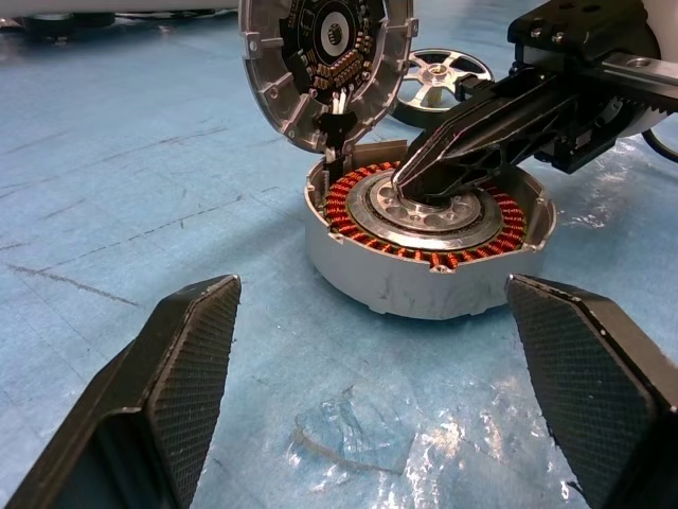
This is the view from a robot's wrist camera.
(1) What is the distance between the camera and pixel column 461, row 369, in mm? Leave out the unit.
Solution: 134
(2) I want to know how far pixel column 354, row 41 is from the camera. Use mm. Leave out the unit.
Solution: 171
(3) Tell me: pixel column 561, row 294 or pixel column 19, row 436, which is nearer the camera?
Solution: pixel column 561, row 294
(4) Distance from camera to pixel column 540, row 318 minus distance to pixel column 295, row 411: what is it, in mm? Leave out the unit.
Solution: -31
